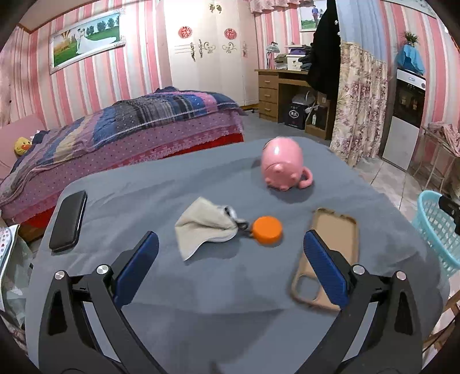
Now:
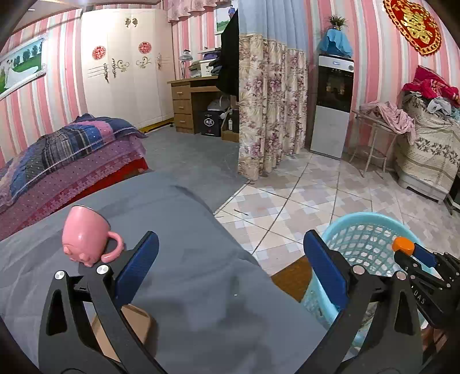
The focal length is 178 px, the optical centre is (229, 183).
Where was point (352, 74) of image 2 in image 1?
[424, 92]
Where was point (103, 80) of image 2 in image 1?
[189, 58]
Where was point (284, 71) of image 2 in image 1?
[372, 80]
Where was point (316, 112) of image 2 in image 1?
[392, 122]
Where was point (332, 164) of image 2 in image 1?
[399, 175]
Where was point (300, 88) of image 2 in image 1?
[382, 97]
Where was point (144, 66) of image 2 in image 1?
[229, 51]
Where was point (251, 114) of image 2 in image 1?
[346, 113]
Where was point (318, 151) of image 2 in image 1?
[388, 159]
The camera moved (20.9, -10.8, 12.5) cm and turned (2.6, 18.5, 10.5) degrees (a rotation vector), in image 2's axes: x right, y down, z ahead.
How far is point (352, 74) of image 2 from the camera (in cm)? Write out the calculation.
Same point in image 1: (424, 92)
Lens distortion: too large to triangulate
Depth ≈ 108.1 cm
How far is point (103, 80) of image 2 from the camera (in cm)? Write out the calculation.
Same point in image 1: (189, 58)
Lens distortion: too large to triangulate
Depth ≈ 160.3 cm
